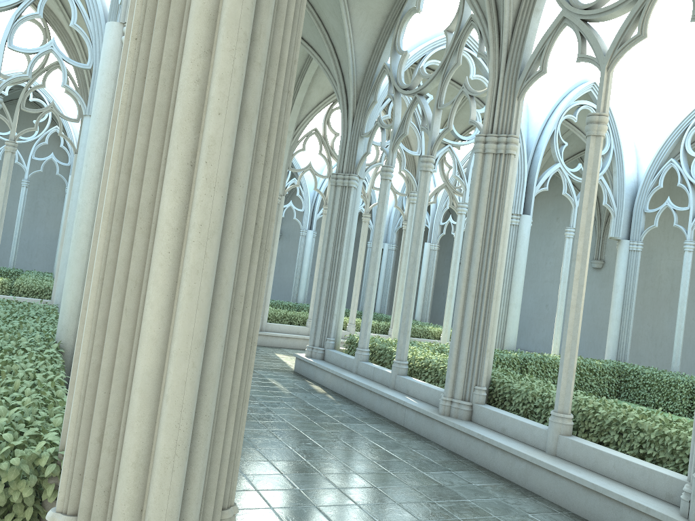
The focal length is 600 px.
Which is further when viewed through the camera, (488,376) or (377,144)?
(377,144)

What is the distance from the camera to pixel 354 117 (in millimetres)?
12082

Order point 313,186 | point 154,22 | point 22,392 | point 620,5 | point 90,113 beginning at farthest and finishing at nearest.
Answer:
point 313,186, point 90,113, point 620,5, point 22,392, point 154,22

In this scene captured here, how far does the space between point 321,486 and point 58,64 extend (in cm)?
1268

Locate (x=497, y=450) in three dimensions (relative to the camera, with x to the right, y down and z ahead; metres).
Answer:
(1.67, 2.11, 6.71)

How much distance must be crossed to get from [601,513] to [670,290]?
631 inches

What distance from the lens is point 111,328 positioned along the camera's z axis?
2.31m

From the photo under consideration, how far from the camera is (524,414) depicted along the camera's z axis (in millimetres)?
7408

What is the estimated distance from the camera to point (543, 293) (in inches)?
948

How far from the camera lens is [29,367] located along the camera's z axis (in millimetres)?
4562

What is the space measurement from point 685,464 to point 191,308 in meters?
5.40

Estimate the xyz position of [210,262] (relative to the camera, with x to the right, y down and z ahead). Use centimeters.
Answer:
(-51, 1, 226)

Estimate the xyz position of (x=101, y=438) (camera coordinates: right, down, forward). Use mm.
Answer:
(-942, 682, 2305)

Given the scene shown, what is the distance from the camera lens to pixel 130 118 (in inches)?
93.3

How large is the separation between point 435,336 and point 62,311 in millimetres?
14767

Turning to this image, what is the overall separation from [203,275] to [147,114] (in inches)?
27.0

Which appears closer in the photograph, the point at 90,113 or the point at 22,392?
the point at 22,392

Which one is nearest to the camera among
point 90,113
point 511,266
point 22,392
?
point 22,392

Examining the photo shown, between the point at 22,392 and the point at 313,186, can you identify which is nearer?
the point at 22,392

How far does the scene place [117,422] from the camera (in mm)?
2301

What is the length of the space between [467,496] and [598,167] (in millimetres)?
3694

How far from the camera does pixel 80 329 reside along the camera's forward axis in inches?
107

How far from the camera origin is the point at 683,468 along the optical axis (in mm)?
5513
